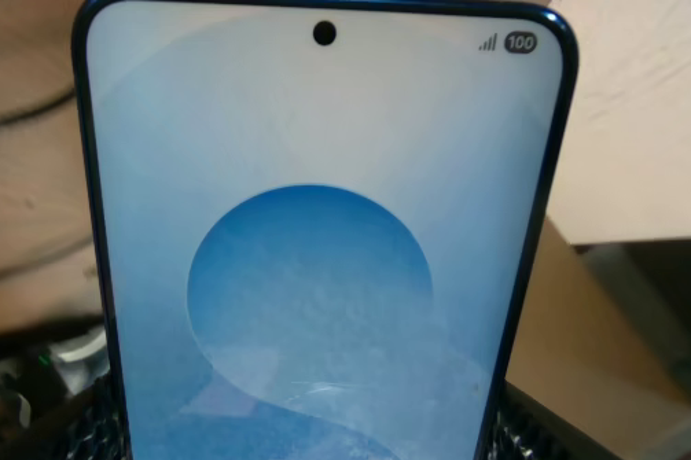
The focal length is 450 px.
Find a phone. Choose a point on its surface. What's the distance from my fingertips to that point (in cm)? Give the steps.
Where the fingertips would meet: at (301, 405), depth ≈ 9.5 cm
Phone: at (322, 136), depth ≈ 6.8 cm
Ahead = object depth - fingertip depth = 6.8 - 9.5 = -2.7 cm
Right of the fingertips ≈ 0.3 cm
Down from the fingertips ≈ -5.1 cm
Straight-line distance = √(ahead² + right² + down²) = √((-2.7)² + 0.3² + (-5.1)²) = 5.8 cm
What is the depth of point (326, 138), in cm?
6.8
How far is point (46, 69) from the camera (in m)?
0.184
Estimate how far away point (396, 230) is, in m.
0.072
